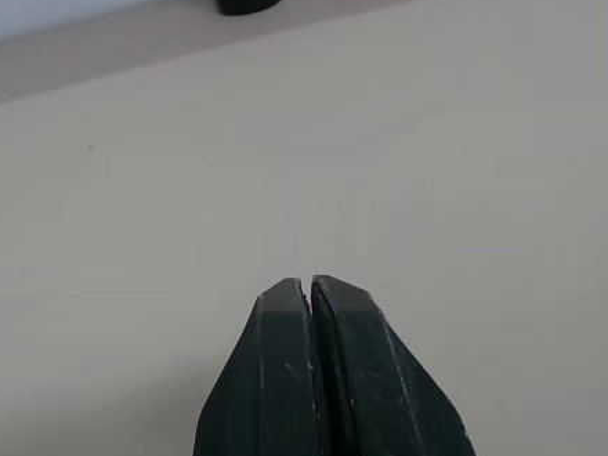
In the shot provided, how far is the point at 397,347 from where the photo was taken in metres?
0.074

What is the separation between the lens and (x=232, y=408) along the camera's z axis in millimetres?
66

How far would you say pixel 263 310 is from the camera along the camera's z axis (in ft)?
0.263

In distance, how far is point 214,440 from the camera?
6.3cm

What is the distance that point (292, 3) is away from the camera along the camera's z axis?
48.4 centimetres

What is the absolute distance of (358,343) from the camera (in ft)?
0.237

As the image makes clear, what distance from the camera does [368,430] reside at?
61 mm

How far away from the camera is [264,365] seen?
6.9 centimetres

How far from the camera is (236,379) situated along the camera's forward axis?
0.070 m

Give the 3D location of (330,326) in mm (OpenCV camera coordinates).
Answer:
(4, 14, 76)
